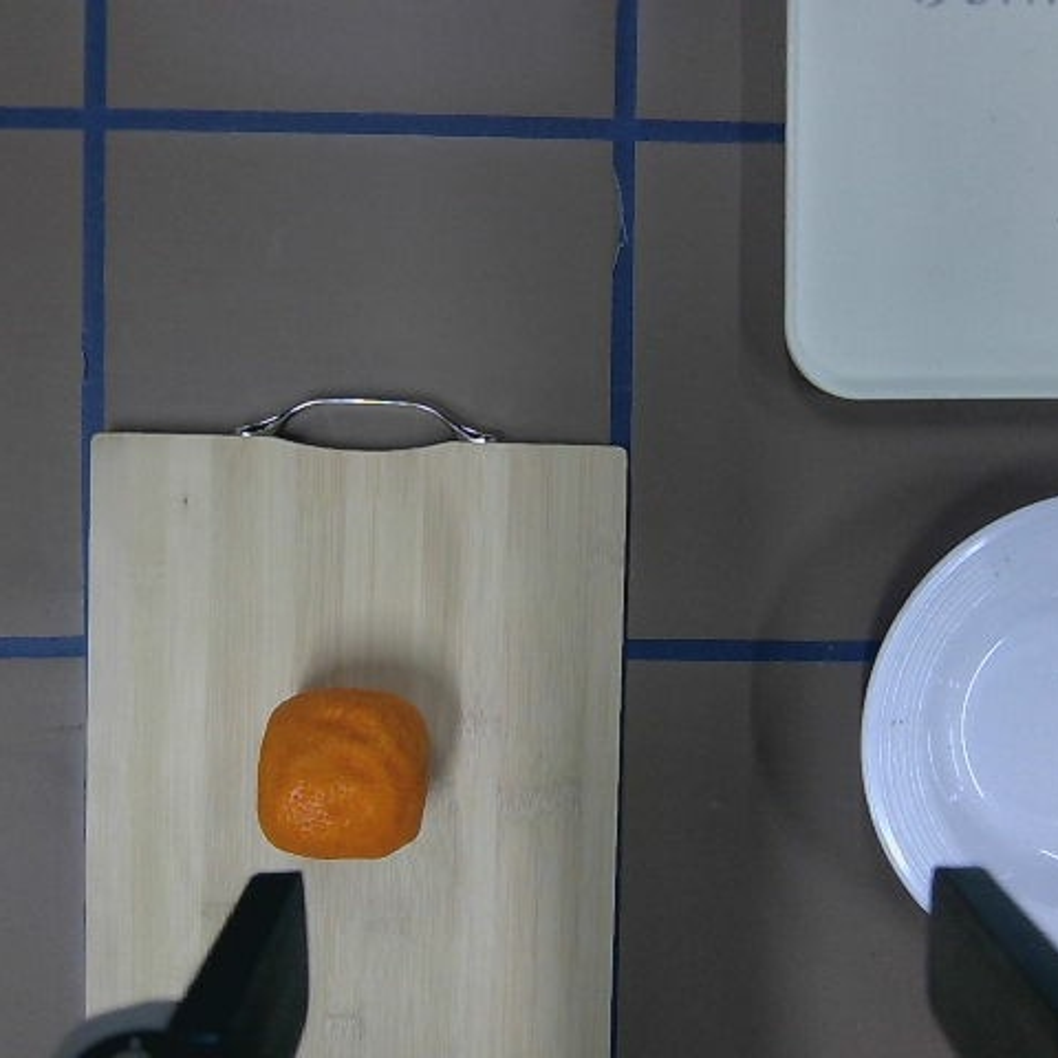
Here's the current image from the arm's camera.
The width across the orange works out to 0.070m.
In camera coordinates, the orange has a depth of 0.401m.
